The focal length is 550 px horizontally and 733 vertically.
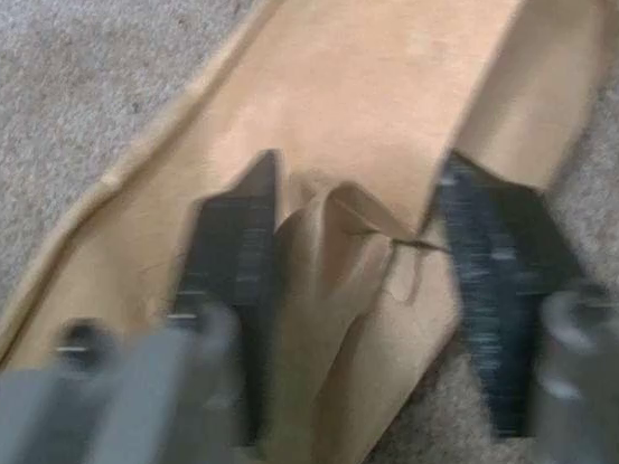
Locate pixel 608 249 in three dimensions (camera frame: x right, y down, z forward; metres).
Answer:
(0.094, 0.004, 0.170)

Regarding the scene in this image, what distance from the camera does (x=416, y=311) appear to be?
0.435 ft

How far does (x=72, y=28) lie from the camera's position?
238 millimetres

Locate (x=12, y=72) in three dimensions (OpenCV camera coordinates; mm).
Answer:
(-128, -52, 231)

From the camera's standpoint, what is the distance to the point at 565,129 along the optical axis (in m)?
0.151

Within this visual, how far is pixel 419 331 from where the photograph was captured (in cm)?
13.3

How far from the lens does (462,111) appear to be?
127 mm

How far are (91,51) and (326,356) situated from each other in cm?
16.1

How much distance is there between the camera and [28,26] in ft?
0.791

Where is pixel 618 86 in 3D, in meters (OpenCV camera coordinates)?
(0.111, -0.039, 0.191)

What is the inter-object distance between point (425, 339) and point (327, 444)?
3.1 centimetres

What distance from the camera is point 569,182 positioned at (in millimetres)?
179

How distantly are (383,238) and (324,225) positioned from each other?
0.64 inches

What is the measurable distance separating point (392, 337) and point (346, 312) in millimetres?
13

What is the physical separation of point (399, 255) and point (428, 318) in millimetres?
13

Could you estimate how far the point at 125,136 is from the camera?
209mm

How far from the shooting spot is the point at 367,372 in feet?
0.442
